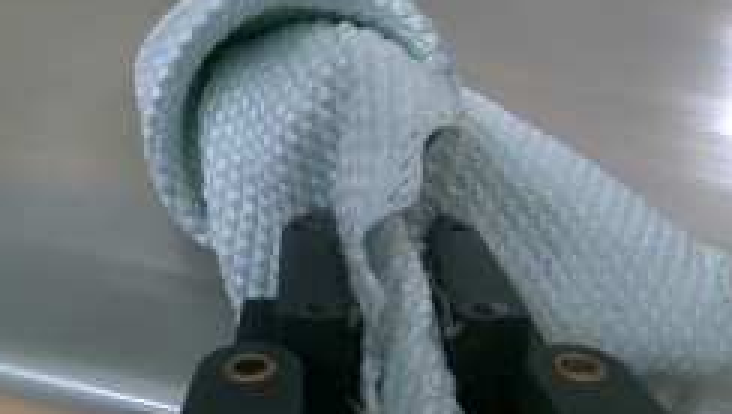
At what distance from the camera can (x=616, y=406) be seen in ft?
0.22

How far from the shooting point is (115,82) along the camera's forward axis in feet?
0.64

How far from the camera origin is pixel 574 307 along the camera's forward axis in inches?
4.43

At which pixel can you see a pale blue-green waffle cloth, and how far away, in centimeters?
(316,97), 10.4 centimeters

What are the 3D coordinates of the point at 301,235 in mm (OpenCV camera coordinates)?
(-9, 4, 93)

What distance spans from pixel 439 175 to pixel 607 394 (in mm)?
47

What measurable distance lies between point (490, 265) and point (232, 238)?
0.160ft

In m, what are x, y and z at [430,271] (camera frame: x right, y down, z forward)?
(0.009, 0.009, 0.089)

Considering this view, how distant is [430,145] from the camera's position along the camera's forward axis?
10.1 cm

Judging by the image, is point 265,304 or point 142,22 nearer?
point 265,304

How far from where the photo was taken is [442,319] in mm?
81

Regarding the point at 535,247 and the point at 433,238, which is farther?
the point at 535,247

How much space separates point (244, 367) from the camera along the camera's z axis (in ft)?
0.23

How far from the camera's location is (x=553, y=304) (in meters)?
0.11

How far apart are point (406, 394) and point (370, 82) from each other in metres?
0.05

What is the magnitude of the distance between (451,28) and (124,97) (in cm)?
10.4

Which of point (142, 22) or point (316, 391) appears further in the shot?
point (142, 22)

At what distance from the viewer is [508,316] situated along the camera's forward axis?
2.99 inches
